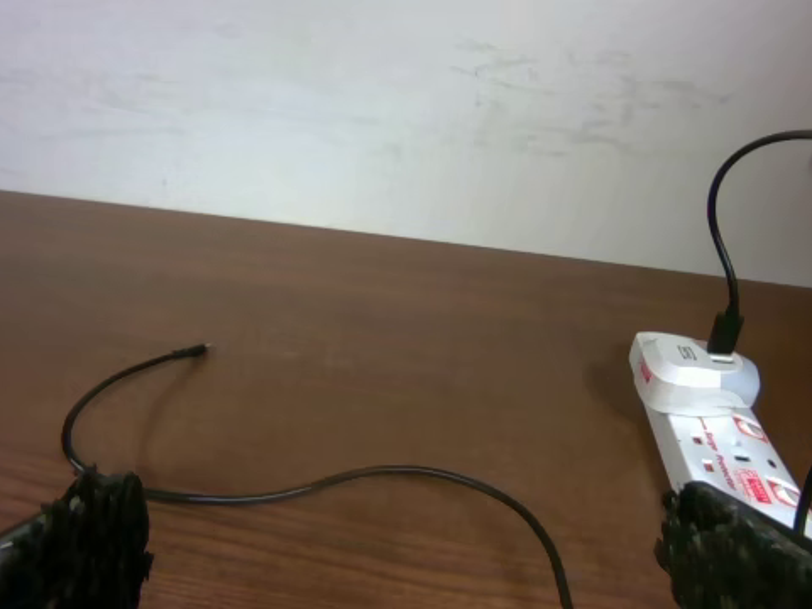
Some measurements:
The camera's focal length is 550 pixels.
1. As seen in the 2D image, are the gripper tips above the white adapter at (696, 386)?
No.
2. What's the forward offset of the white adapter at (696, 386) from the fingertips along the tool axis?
21 centimeters.
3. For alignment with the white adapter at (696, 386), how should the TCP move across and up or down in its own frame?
Right by 17 centimeters and down by 12 centimeters.
